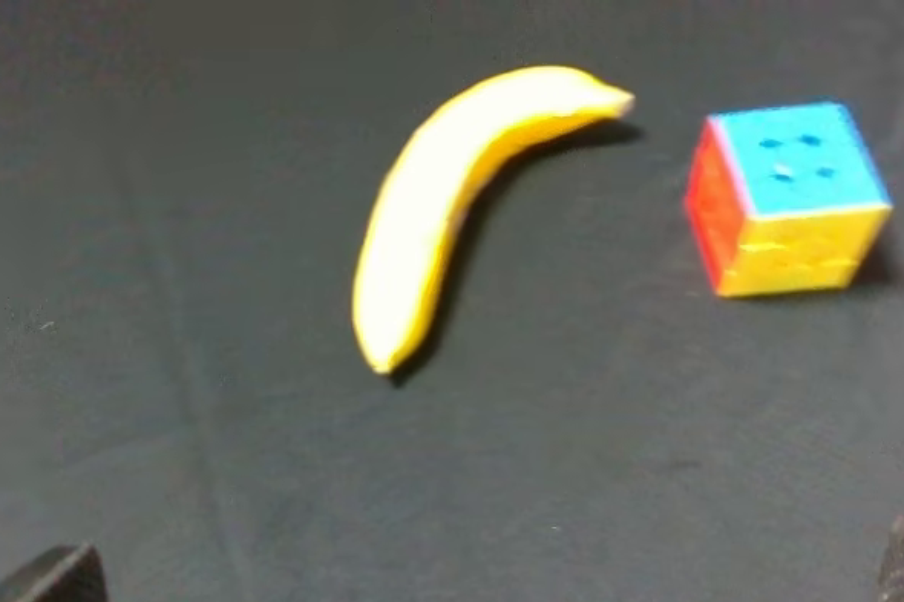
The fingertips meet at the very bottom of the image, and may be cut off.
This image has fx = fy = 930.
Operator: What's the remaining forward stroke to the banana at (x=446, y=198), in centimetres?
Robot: Approx. 29.8 centimetres.
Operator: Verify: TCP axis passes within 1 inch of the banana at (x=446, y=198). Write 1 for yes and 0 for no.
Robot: 1
